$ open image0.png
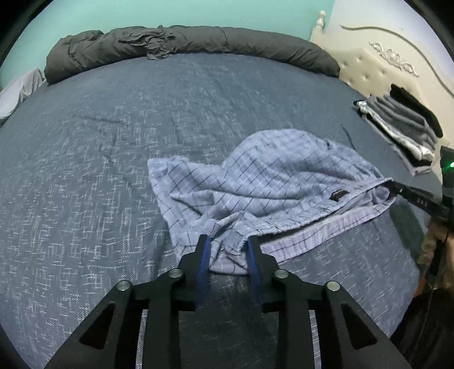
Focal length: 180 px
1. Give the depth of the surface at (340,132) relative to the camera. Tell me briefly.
Approximately 37.1 cm.
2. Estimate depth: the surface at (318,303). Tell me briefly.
That's 6.3 cm.
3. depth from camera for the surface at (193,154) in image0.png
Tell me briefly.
22.3 cm from the camera.
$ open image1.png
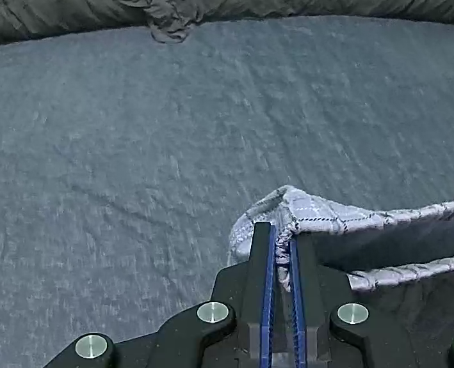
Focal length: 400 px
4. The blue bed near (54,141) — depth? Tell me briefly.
About 64.6 cm from the camera.
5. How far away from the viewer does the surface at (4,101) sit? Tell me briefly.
Roughly 71.9 cm.
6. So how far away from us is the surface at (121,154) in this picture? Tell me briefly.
I'd say 63.1 cm.
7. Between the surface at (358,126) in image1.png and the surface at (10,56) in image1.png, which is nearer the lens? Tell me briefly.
I'd say the surface at (358,126) in image1.png.
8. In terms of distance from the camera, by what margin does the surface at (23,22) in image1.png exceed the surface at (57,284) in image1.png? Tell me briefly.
by 38.4 cm
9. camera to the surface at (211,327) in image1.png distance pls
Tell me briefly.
I'd say 7.9 cm.
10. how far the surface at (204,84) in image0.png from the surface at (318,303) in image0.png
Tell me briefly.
Estimated: 46.1 cm.
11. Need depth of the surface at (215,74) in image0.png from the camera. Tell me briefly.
44.6 cm or so.
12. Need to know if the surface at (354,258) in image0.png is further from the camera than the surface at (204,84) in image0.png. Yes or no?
no
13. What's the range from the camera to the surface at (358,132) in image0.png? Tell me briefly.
Maybe 40.5 cm.
